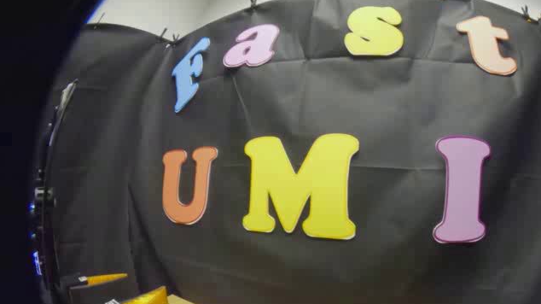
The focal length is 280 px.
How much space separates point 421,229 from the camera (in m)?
0.552

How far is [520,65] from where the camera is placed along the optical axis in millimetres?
551

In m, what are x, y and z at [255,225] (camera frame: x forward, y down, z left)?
(0.784, 0.242, 0.051)

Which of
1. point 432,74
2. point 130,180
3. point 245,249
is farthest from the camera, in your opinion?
point 130,180

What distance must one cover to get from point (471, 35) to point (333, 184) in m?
0.734

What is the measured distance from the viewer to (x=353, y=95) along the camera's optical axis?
74.7 cm

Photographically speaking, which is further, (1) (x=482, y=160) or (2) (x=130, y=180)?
(2) (x=130, y=180)

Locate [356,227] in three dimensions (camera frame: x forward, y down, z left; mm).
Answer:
(635, 218, -216)

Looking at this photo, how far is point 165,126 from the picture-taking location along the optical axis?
1.145m

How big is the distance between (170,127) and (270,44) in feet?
1.809

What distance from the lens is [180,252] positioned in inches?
37.52

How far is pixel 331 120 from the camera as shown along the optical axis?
2.469 feet

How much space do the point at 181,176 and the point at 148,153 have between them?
0.298 meters

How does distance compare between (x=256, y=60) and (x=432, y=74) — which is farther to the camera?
(x=256, y=60)

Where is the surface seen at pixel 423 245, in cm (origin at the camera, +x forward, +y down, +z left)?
(54.3, 25.4, -37.1)

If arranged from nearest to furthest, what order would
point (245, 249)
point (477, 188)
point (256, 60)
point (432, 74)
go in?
point (477, 188) → point (432, 74) → point (245, 249) → point (256, 60)

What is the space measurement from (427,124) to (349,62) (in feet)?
1.077

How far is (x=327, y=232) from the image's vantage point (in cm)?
66.9

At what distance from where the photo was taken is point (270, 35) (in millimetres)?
948

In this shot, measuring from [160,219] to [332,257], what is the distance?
74.6cm

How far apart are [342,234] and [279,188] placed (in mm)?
234

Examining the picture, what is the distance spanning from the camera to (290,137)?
79.5cm

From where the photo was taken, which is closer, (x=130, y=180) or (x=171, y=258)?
(x=171, y=258)
